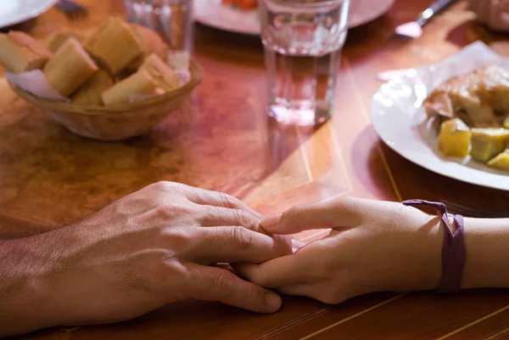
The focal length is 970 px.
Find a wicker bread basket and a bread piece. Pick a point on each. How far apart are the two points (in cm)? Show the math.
Wicker bread basket: at (114, 115), depth ≈ 98.2 cm
Bread piece: at (131, 88), depth ≈ 98.1 cm
Gap across the image ≈ 3.2 cm
Depth gap = 98.2 - 98.1 = 0.1 cm
Total distance = √(gap across the image² + depth gap²) = √(3.2² + 0.1²) = 3.2 cm
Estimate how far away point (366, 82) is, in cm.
117.1
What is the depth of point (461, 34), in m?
1.308
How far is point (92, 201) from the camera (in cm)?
94.7
